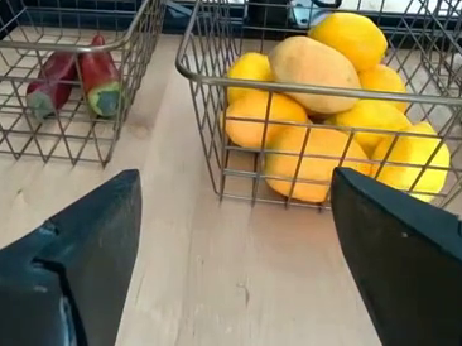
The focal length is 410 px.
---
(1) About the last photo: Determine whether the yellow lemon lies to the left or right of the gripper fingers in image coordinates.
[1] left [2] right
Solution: 2
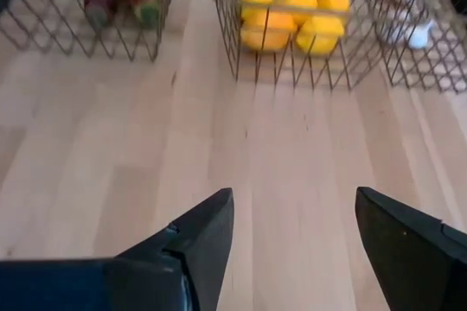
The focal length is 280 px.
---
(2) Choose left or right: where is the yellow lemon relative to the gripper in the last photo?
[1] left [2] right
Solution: 2
